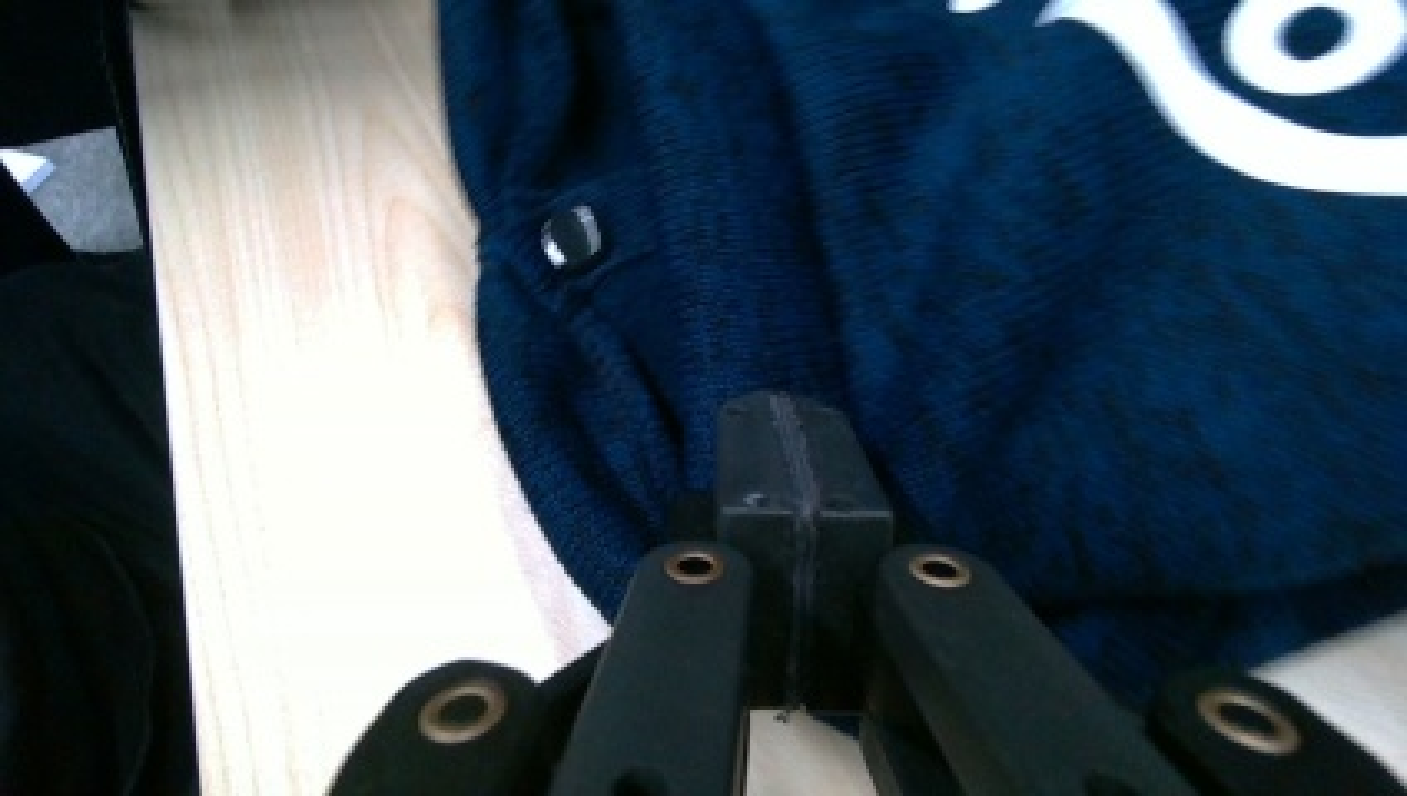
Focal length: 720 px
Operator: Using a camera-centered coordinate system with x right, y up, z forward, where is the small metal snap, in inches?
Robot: (-1.2, 1.5, 6.6)
